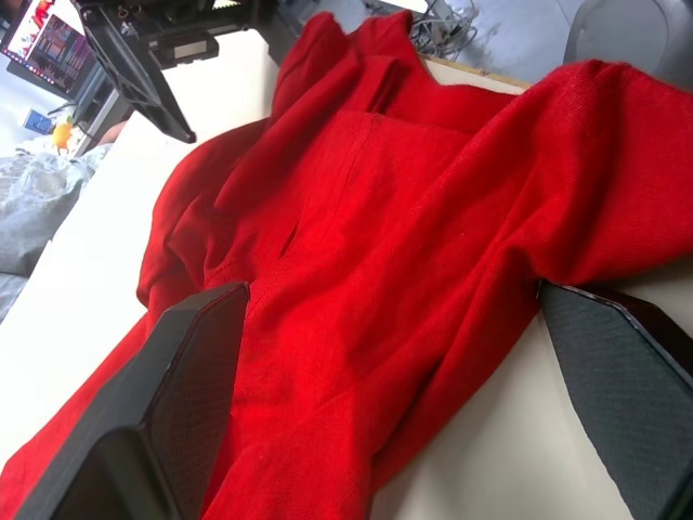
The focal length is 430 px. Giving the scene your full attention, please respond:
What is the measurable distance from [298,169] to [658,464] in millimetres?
152

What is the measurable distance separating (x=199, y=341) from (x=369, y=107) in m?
0.120

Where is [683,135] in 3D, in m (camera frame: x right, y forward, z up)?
(0.062, 0.077, 0.023)

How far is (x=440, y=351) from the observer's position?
0.330 ft

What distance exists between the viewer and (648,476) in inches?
2.50

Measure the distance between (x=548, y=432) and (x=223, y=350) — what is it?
0.070m

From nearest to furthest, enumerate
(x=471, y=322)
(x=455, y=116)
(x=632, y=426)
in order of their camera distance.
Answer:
(x=632, y=426) < (x=471, y=322) < (x=455, y=116)

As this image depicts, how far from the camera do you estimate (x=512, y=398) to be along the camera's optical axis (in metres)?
0.096

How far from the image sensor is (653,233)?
0.078 metres

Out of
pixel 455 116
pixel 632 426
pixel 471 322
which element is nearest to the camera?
pixel 632 426

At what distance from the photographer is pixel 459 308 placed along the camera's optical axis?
0.100m

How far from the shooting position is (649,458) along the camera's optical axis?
63mm

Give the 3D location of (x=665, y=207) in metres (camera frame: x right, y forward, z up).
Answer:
(0.059, 0.077, 0.010)

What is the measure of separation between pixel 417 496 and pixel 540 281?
2.27 inches

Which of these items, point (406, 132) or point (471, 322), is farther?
point (406, 132)

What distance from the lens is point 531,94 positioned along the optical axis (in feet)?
0.305

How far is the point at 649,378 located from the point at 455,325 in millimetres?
43

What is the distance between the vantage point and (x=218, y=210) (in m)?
0.189

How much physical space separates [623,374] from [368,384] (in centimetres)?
5.4

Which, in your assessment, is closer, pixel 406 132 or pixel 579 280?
pixel 579 280

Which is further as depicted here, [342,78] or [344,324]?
[342,78]

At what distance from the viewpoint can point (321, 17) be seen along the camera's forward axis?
20.4 centimetres

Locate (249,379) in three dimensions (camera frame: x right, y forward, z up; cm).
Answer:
(-3.1, 13.8, -3.9)
